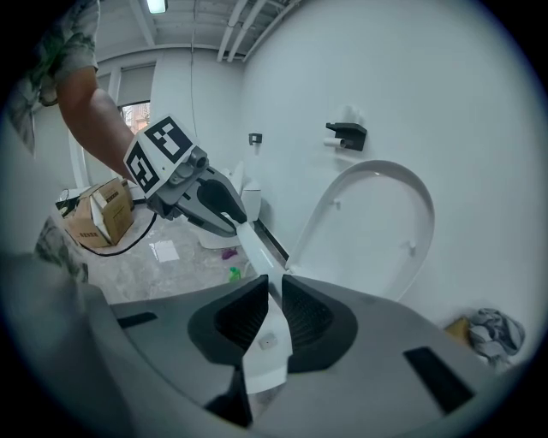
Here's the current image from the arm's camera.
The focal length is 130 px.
What's the camera depth reading for pixel (392, 247)?
=> Close to 279 mm.
Tell me whether pixel (311, 156) is closer to the camera than pixel (232, 113).
=> Yes
In terms of distance to the camera, which is greater: pixel (290, 242) or pixel (282, 325)?
=> Pixel (290, 242) is deeper.
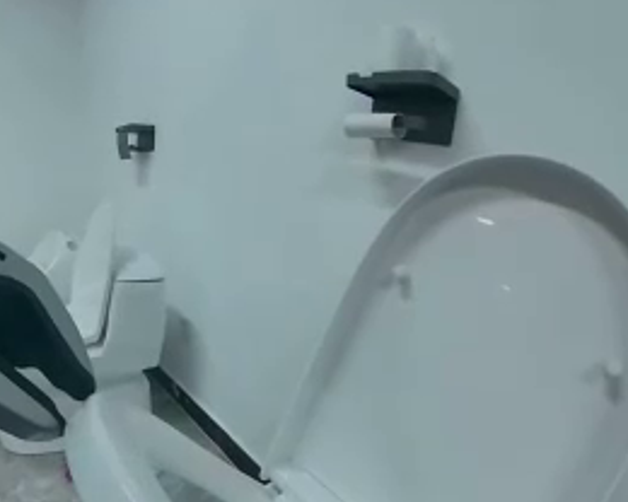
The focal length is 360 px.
What's the camera depth reading for pixel (402, 104)?
=> Close to 755 mm.
Tell me whether pixel (283, 430) is closer to the camera than pixel (148, 285).
=> Yes
In terms of distance to the camera, which is greater: pixel (380, 445) or pixel (310, 196)?
=> Pixel (310, 196) is deeper.
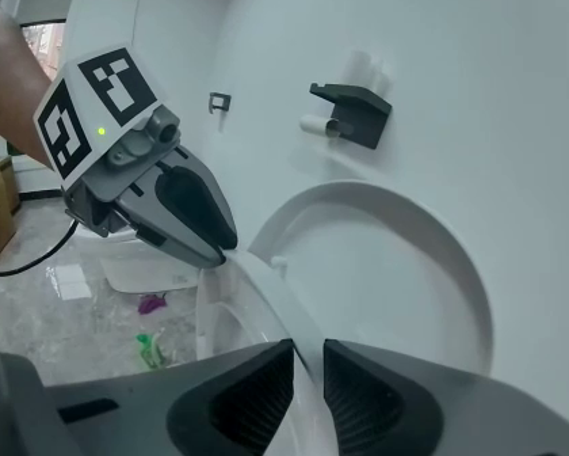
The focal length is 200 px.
What's the camera depth reading for pixel (140, 259)?
=> Close to 1054 mm.
Tell me whether pixel (207, 84) is closer to the camera than pixel (317, 107).
=> No
In terms of distance to the camera, which is greater: pixel (408, 83) or pixel (148, 217)?
=> Pixel (408, 83) is deeper.
